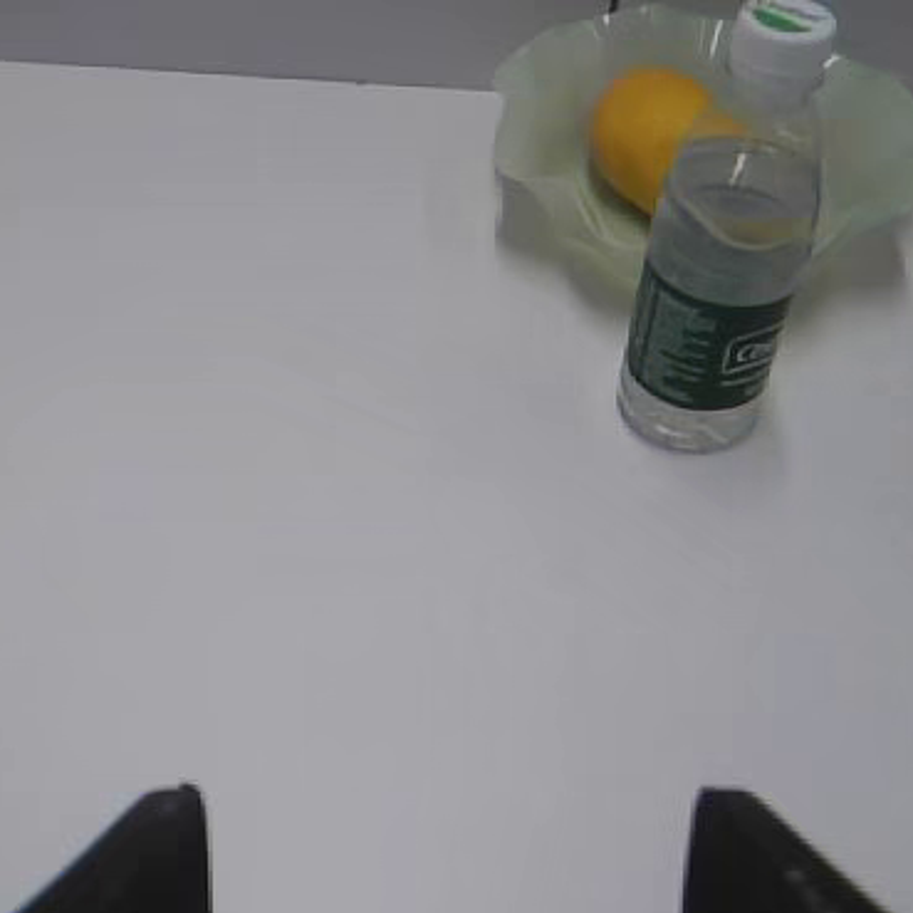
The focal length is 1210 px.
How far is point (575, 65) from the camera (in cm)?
61.3
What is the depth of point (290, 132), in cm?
65.9
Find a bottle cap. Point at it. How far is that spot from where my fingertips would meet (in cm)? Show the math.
Where the fingertips would meet: pixel (438, 873), depth ~ 12.0 cm
Bottle cap: pixel (780, 43), depth ~ 38.6 cm
Ahead = object depth - fingertip depth = 38.6 - 12.0 = 26.6 cm
Right of the fingertips ~ 11.3 cm
Down from the fingertips ~ -19.2 cm
Distance = sqrt(ahead**2 + right**2 + down**2) = sqrt(26.6**2 + 11.3**2 + (-19.2)**2) = 34.7 cm
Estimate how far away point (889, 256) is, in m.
0.603
